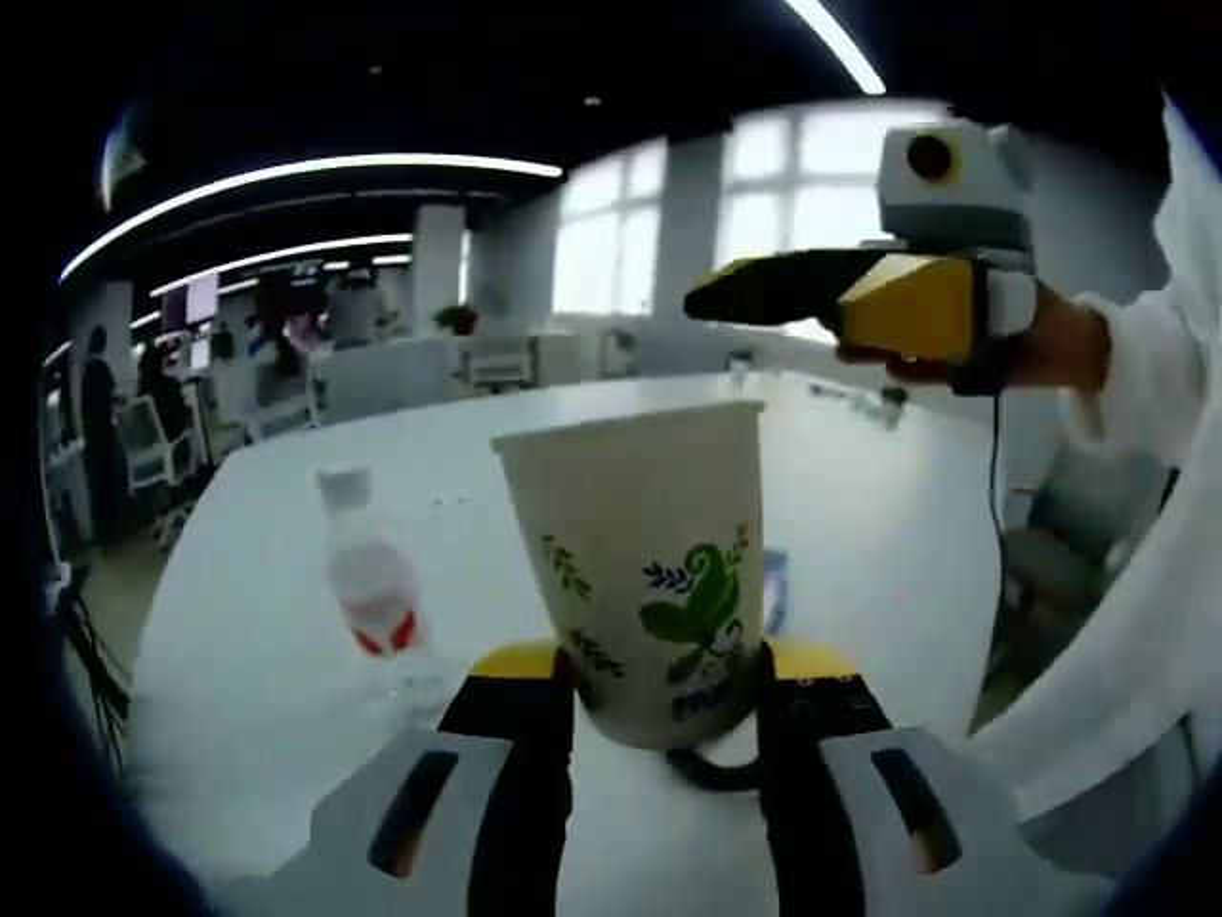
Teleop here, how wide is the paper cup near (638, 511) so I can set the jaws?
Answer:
I'd put it at 1.8 in.
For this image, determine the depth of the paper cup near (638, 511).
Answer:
That's 2.7 in.
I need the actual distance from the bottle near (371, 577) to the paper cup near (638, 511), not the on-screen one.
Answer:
7.6 in
